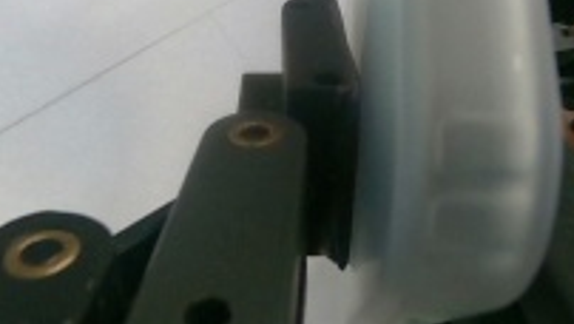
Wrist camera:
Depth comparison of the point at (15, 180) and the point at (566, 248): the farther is the point at (15, 180).
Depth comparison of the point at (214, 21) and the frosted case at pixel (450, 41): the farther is the point at (214, 21).
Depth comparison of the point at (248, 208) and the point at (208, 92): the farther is the point at (208, 92).
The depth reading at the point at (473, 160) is 6 cm.
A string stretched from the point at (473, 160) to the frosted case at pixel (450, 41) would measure 1 cm.
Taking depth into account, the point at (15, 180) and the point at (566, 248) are 20 cm apart.
